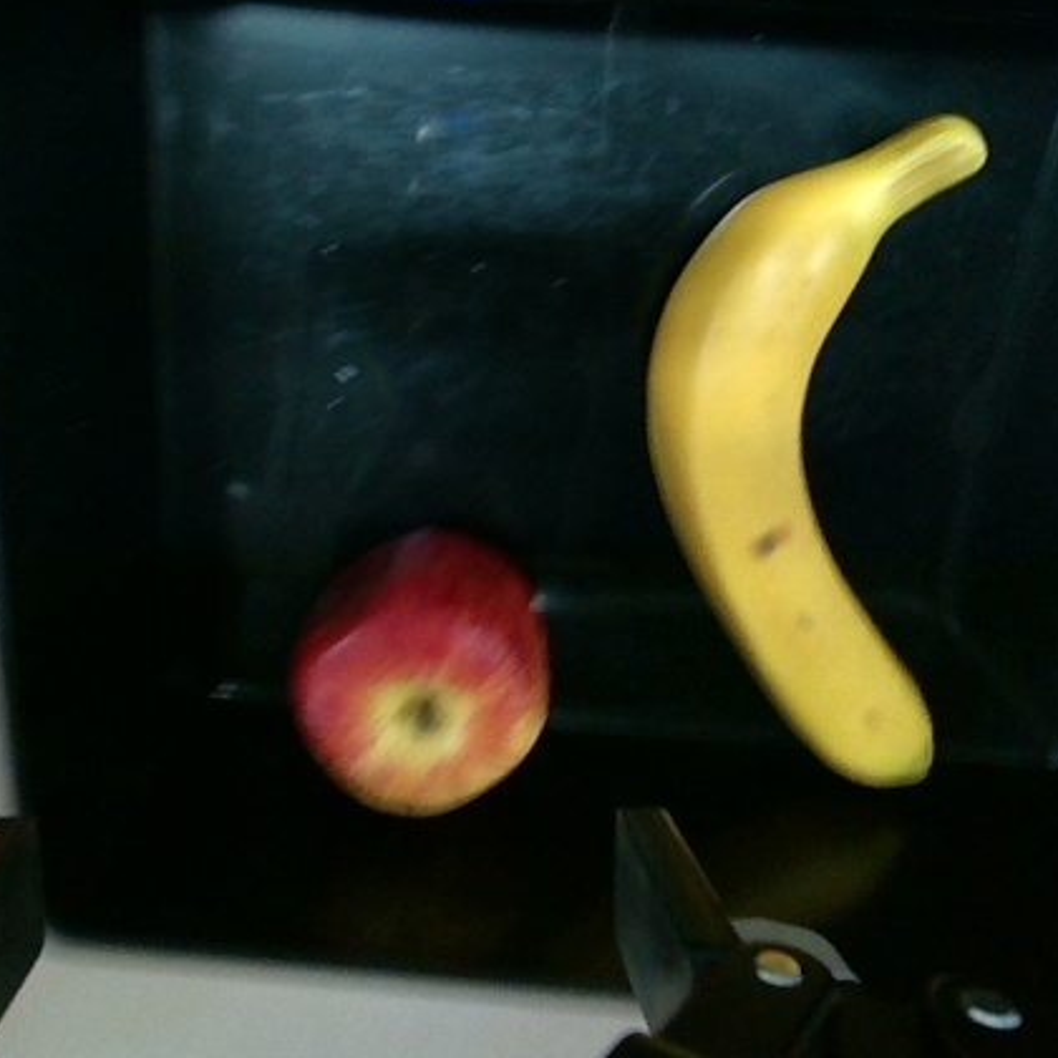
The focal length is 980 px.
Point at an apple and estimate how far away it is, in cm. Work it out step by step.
Position in the image: (419, 686)
Opposite edges: (312, 756), (532, 591)
Size in pixels = sqrt((532 - 312)**2 + (756 - 591)**2) = 275 px
True size ~ 7.5 cm
Depth = focal length * true size / size in pixels = 980 * 7.5 / 275 = 26.7 cm
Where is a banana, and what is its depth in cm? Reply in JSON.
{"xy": [759, 295], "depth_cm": 23.7}
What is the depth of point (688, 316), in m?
0.247
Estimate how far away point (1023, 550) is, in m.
0.289
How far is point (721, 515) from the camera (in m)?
0.255
